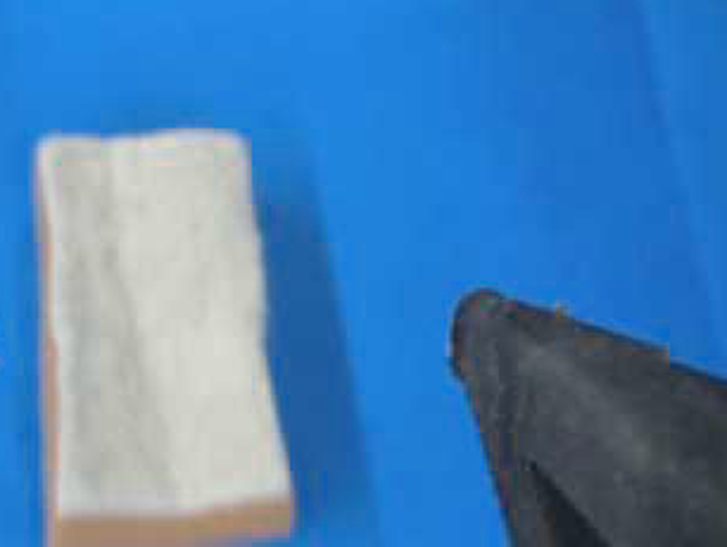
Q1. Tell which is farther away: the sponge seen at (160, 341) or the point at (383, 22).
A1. the point at (383, 22)

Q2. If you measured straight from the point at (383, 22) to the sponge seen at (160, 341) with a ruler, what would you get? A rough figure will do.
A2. 15 centimeters

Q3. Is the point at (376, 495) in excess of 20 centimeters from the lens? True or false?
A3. true

